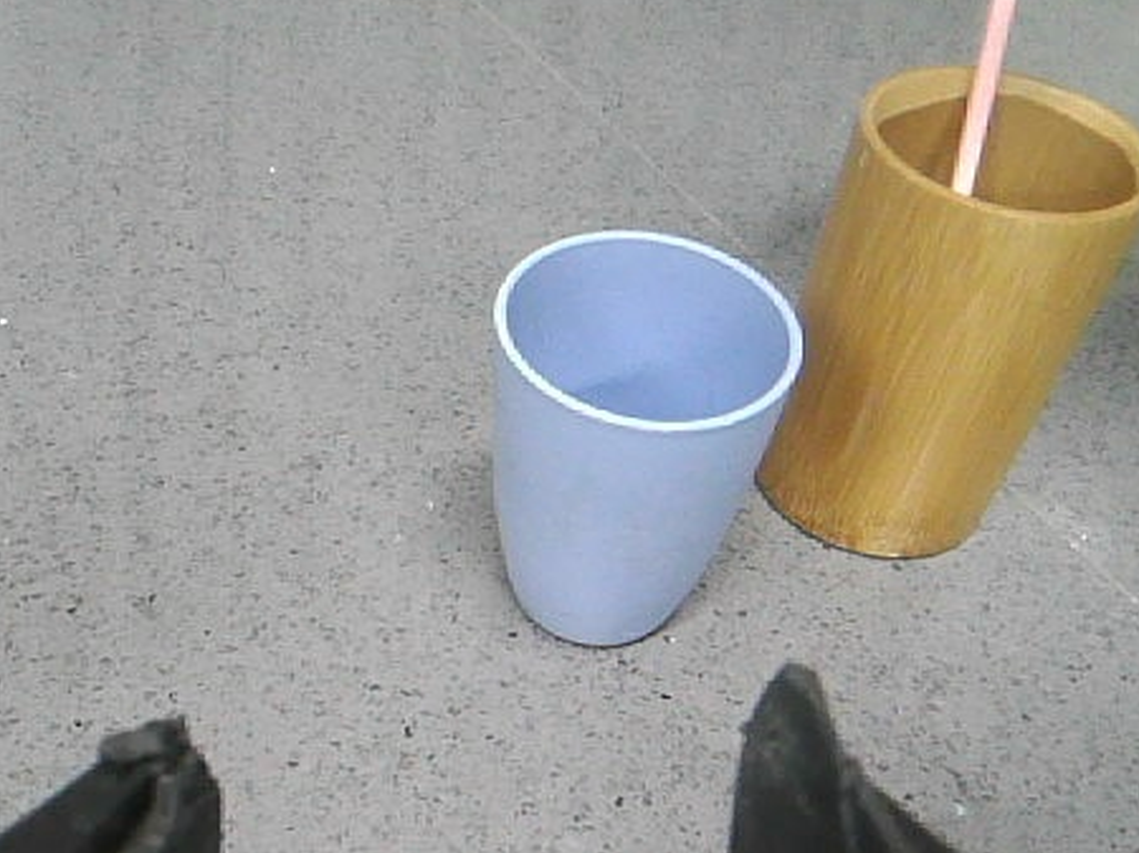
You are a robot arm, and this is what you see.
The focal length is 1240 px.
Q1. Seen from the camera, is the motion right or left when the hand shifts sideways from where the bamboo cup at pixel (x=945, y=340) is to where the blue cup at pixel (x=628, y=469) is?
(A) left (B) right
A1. A

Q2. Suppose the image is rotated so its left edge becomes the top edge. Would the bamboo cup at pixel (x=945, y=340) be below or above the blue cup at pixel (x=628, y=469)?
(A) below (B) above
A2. A

